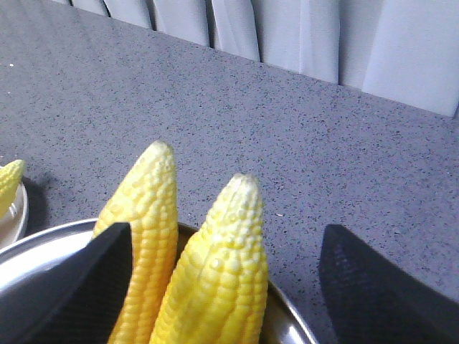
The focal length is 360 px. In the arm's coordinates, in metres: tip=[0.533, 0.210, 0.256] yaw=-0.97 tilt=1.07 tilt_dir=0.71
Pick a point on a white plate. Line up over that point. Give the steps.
White plate: pixel (13, 223)
Going straight down, the gripper lands at: (241, 275)
Error right in the picture ≈ -0.252 m
Error up in the picture ≈ 0.128 m
Picture right, in the arm's axes = (cos(yaw), sin(yaw)) = (cos(-0.97), sin(-0.97)) = (0.565, -0.825)
Picture up, in the arm's axes = (-sin(yaw), cos(yaw)) = (0.825, 0.565)
Move = error right · picture right + error up · picture up = -0.252 · (0.565, -0.825) + 0.128 · (0.825, 0.565) = (-0.037, 0.280) m
New position = tip + move = (0.533, 0.210) + (-0.037, 0.280) = (0.496, 0.490) m
Length of the move = √((-0.037)² + 0.280²) = 0.282 m
Lined up already (within 0.02 m)? 0.282 ≥ 0.02, so no
